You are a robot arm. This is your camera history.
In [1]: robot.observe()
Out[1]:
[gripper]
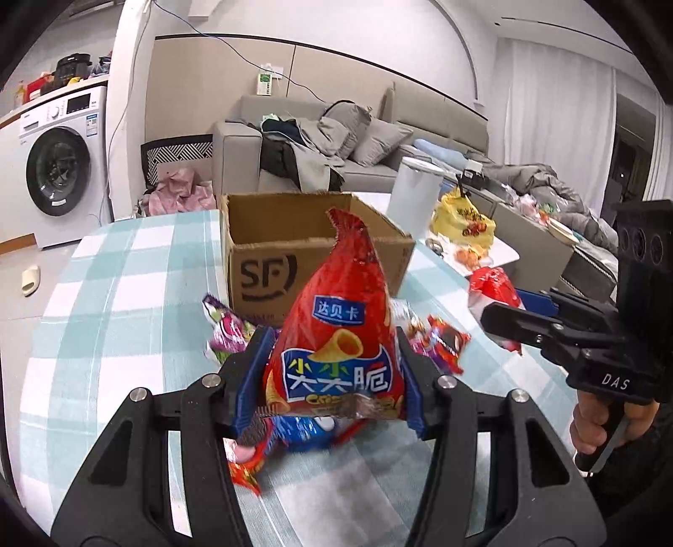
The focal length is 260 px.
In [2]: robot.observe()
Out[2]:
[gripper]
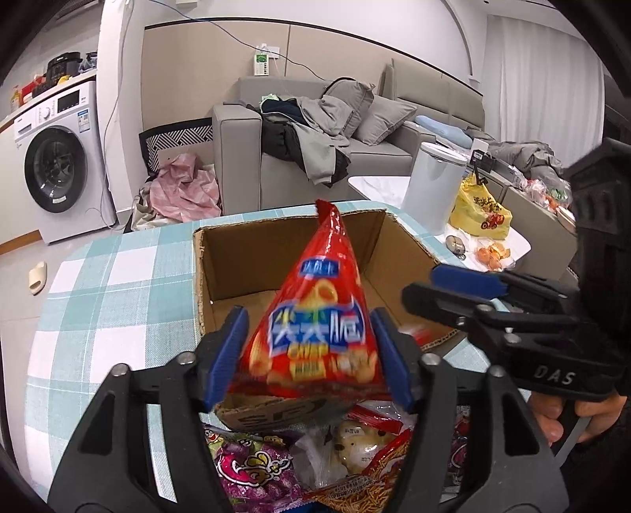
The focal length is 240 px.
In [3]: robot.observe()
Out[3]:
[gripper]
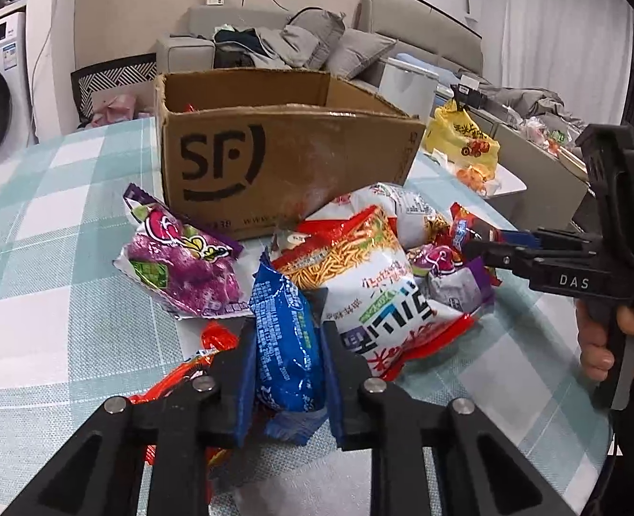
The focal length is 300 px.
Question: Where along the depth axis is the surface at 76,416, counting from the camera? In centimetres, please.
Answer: around 12 cm

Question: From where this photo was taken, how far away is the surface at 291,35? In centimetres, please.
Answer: around 139 cm

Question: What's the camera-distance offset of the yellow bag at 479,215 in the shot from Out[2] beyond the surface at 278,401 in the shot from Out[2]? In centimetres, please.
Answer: around 60 cm

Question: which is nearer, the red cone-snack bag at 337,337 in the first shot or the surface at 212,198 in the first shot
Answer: the red cone-snack bag at 337,337 in the first shot

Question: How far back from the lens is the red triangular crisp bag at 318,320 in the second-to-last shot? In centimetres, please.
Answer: around 9 cm

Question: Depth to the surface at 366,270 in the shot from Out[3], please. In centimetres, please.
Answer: around 15 cm

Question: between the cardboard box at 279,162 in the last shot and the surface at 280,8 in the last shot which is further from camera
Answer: the surface at 280,8 in the last shot

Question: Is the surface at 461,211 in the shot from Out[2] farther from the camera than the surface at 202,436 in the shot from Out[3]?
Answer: yes

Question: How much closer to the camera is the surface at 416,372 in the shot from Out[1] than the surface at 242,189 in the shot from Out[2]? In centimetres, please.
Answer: 122 cm

